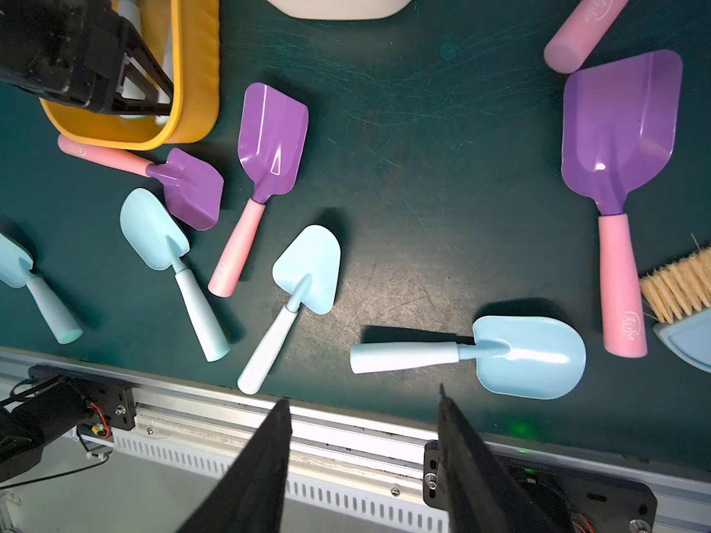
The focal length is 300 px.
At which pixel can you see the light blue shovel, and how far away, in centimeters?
[508, 355], 27.2 centimeters

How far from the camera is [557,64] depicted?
0.198 metres

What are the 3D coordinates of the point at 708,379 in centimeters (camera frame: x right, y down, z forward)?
(28.3, 8.5, 24.2)

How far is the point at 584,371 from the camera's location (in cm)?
25.3

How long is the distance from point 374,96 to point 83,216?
1.294 ft

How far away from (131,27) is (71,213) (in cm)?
28.5

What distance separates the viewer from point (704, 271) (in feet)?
0.726

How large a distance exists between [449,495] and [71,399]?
0.567 metres

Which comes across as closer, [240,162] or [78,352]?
[240,162]

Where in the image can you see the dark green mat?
(416, 161)

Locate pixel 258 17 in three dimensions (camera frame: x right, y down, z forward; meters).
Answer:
(-0.089, -0.214, 0.267)

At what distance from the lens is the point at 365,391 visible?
13.07 inches

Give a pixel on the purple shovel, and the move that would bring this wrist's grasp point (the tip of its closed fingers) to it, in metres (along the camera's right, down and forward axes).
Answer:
(614, 152), offset (0.190, -0.125, 0.118)

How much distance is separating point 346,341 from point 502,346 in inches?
5.97

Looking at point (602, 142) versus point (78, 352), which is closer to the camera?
point (602, 142)

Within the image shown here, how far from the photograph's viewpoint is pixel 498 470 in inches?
2.71

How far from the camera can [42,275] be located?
43.0 centimetres

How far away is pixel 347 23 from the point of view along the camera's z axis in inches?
9.79

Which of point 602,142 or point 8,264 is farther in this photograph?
point 8,264

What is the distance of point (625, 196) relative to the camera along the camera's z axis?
221mm

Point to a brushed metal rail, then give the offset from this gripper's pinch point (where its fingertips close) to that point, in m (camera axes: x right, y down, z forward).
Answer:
(347,433), offset (-0.010, 0.130, 0.251)
